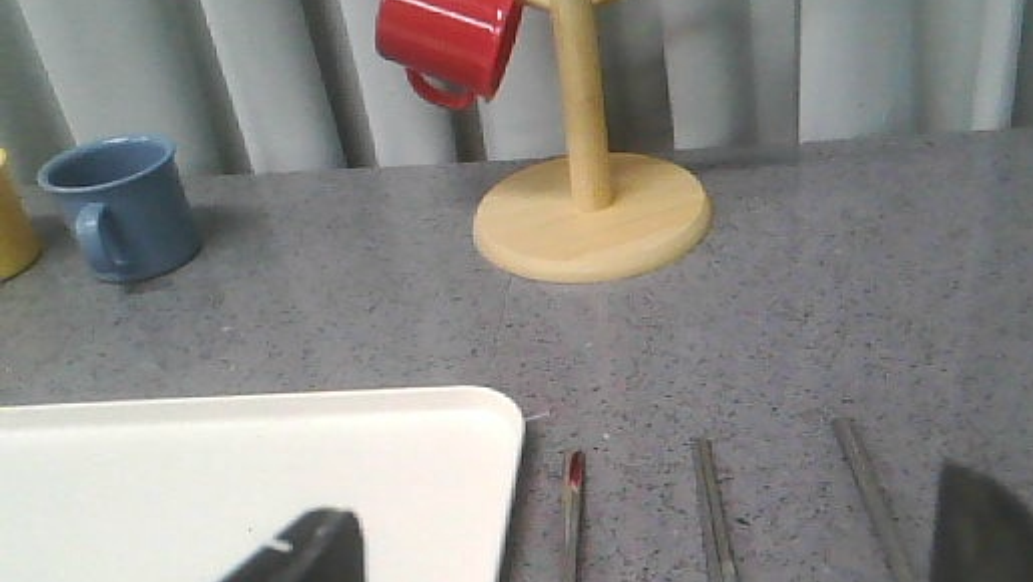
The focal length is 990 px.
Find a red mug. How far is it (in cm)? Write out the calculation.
Pixel: (448, 19)
Endpoints: (379, 9), (510, 48)
Apparent span = sqrt((510 - 379)^2 + (48 - 9)^2) = 137 px
Actual span: about 7.0 cm
Distance = focal length * actual span / apparent span = 990 * 7.0 / 137 = 50.6 cm
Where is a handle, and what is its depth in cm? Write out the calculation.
Pixel: (105, 255)
Endpoints: (84, 205), (112, 272)
Apparent span = sqrt((112 - 84)^2 + (272 - 205)^2) = 73 px
Actual span: about 4.2 cm
Distance = focal length * actual span / apparent span = 990 * 4.2 / 73 = 57.0 cm
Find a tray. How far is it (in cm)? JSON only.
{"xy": [135, 504], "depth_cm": 42.8}
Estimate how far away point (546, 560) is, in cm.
39.4
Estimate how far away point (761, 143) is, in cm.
70.2
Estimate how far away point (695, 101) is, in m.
0.683
